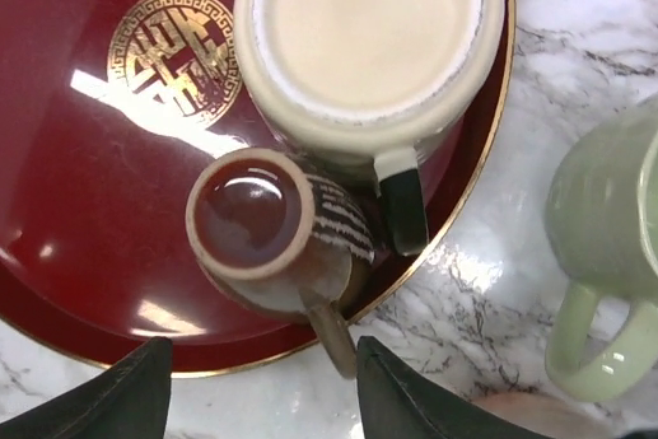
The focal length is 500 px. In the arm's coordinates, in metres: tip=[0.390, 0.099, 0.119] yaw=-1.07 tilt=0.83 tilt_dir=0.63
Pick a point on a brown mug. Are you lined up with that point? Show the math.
Brown mug: at (281, 238)
Where the gripper would land if lowered vertically: (286, 325)
Error right in the picture ≈ 0.006 m
Error up in the picture ≈ 0.033 m
Picture right, in the arm's axes = (cos(yaw), sin(yaw)) = (cos(-1.07), sin(-1.07)) = (0.480, -0.877)
Picture up, in the arm's axes = (-sin(yaw), cos(yaw)) = (0.877, 0.480)
Move = error right × picture right + error up × picture up = 0.006 × (0.480, -0.877) + 0.033 × (0.877, 0.480) = (0.032, 0.011) m
Target = tip + move = (0.390, 0.099) + (0.032, 0.011) = (0.422, 0.110) m
Distance to move = √(0.032² + 0.011²) = 0.034 m
Lined up (within 0.02 m)? 0.034 ≥ 0.02, so no
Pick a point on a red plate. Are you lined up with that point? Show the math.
Red plate: at (55, 107)
Where the gripper would land if lowered vertically: (286, 325)
Error right in the picture ≈ -0.125 m
Error up in the picture ≈ 0.106 m
Picture right, in the arm's axes = (cos(yaw), sin(yaw)) = (cos(-1.07), sin(-1.07)) = (0.480, -0.877)
Picture up, in the arm's axes = (-sin(yaw), cos(yaw)) = (0.877, 0.480)
Move = error right × picture right + error up × picture up = -0.125 × (0.480, -0.877) + 0.106 × (0.877, 0.480) = (0.033, 0.161) m
Target = tip + move = (0.390, 0.099) + (0.033, 0.161) = (0.423, 0.260) m
Distance to move = √(0.033² + 0.161²) = 0.164 m
Lined up (within 0.02 m)? 0.164 ≥ 0.02, so no
